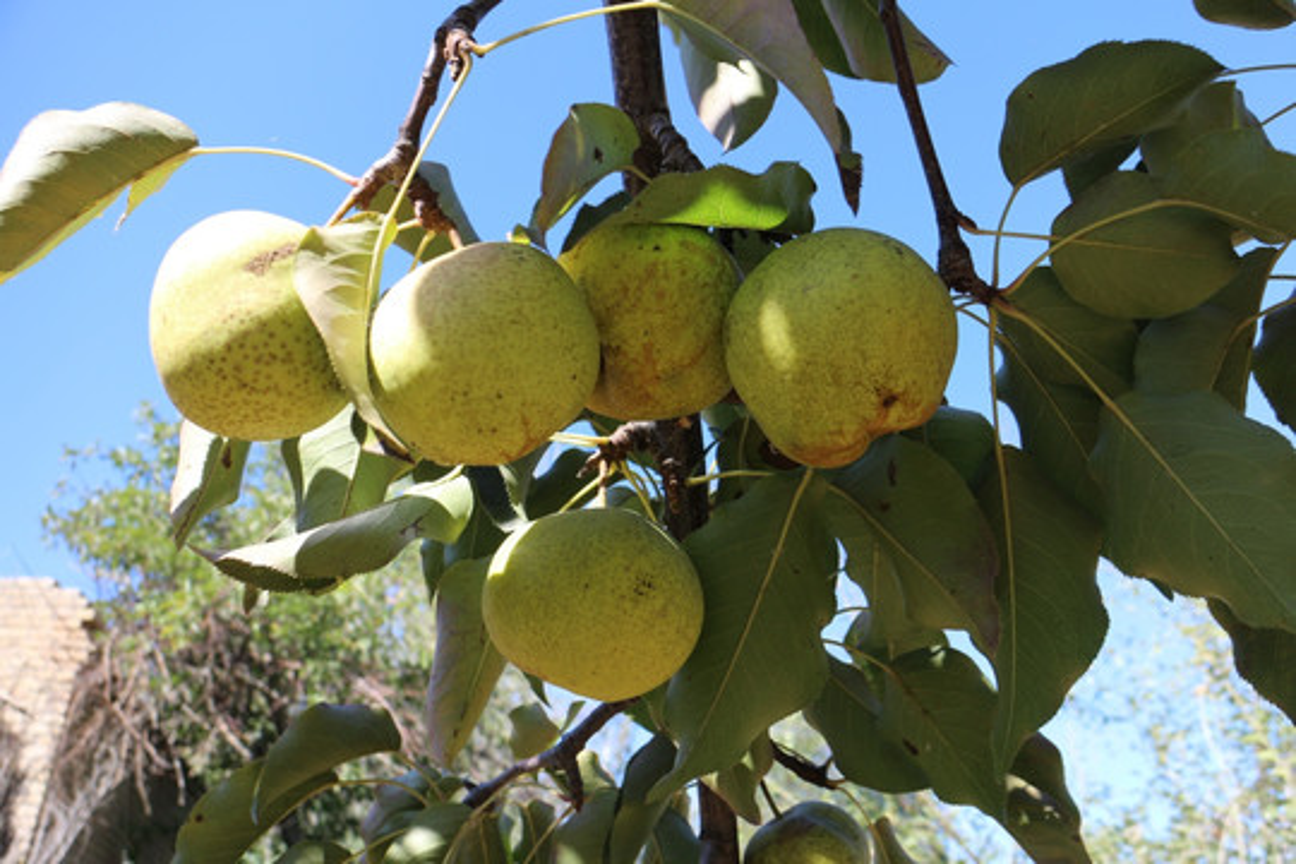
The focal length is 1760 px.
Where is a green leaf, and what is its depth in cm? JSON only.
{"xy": [752, 625], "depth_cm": 57.3}
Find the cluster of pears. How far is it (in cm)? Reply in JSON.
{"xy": [555, 363], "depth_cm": 48.8}
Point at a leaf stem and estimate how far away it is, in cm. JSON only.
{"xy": [277, 154], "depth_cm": 57.0}
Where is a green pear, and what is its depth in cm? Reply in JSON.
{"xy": [841, 344], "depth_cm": 49.0}
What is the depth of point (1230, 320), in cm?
60.2
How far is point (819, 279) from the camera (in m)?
0.49
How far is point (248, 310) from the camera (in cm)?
50.5
